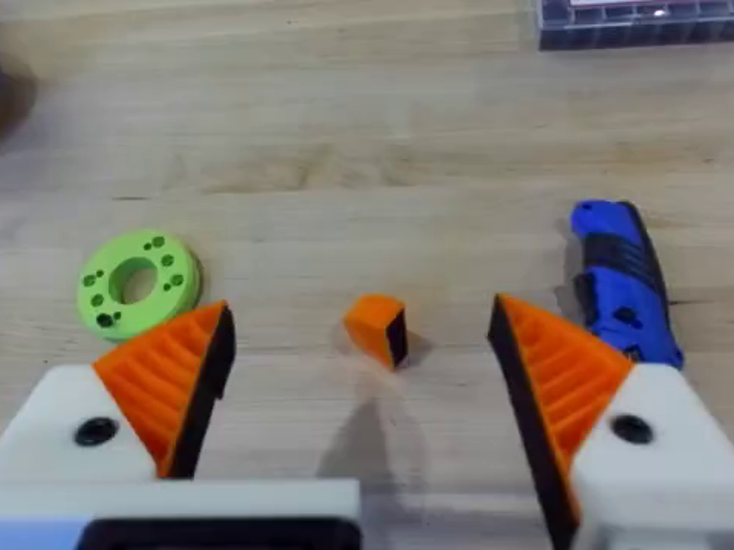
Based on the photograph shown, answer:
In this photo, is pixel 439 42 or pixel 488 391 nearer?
pixel 488 391

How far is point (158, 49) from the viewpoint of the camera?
0.534 meters

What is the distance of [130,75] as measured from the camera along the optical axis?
0.523m

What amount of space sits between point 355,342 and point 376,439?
6.4cm

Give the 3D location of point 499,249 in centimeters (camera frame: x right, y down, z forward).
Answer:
(9.7, -1.9, 41.4)

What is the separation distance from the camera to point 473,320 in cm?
39.5

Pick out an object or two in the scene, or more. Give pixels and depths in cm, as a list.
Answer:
- tabletop [363,138]: 46.7 cm
- blue screwdriver [623,291]: 35.5 cm

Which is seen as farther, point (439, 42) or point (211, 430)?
point (439, 42)

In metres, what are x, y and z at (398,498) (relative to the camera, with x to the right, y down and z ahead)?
(0.019, 0.140, 0.352)

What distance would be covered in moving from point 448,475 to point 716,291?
222mm

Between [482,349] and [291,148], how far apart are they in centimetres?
22.9

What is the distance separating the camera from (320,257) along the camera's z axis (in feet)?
1.397

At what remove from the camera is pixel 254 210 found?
0.449 metres

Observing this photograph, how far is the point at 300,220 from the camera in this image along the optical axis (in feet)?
1.446

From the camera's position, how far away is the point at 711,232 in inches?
15.93

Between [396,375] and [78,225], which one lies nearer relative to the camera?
[396,375]

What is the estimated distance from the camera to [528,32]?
1.632ft

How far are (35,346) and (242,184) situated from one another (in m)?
0.200
